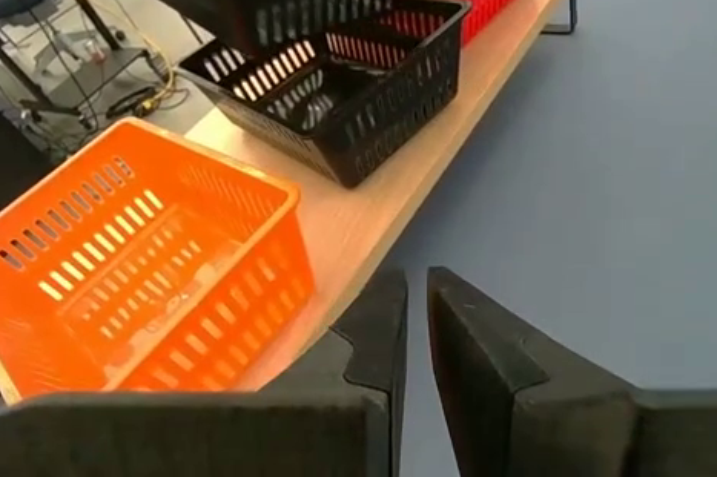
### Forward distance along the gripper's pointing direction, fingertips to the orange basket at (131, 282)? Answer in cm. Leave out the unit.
14.4

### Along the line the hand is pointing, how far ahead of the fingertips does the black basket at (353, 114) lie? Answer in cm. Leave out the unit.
13.9

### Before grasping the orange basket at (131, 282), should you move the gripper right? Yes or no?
No

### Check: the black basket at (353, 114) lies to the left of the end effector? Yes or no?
Yes

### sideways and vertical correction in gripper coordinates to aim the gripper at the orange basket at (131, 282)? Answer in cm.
14.1 to the left, 7.7 down

